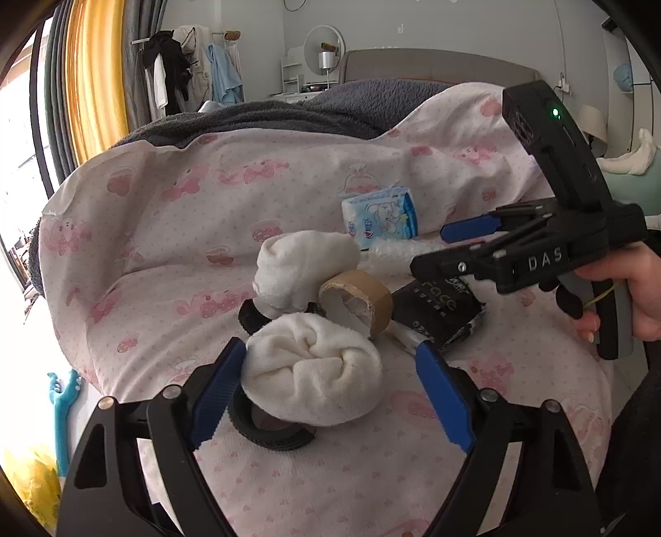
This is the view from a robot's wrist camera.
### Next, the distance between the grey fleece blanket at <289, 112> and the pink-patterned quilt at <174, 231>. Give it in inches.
Going straight from the grey fleece blanket at <289, 112> to the pink-patterned quilt at <174, 231> covers 9.7 in.

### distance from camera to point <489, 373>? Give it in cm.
Point <489, 373> lies at roughly 12.7 cm from the camera.

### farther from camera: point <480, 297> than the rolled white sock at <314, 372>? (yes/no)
yes

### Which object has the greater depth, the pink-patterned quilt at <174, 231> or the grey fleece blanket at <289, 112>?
Ranking the pink-patterned quilt at <174, 231> and the grey fleece blanket at <289, 112> by depth, the farther comes out as the grey fleece blanket.

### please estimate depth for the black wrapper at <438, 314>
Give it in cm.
The depth of the black wrapper at <438, 314> is 15.1 cm.

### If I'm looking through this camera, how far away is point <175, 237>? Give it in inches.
Point <175, 237> is at a depth of 9.0 in.

